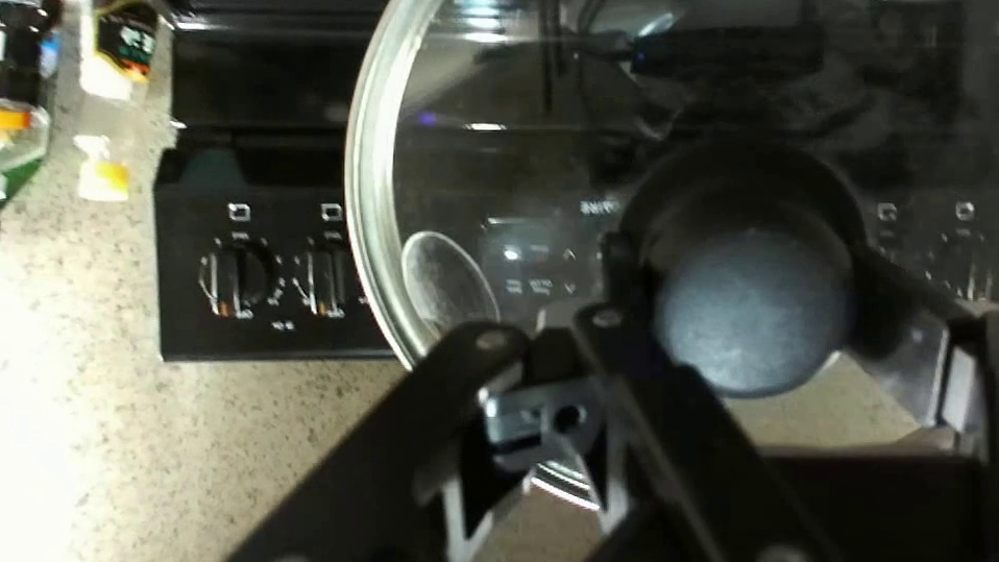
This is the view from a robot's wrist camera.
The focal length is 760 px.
Before I do anything, I need to know how wide the knob seen at <237, 273> is. Tell me briefly.
Maybe 0.055 m.
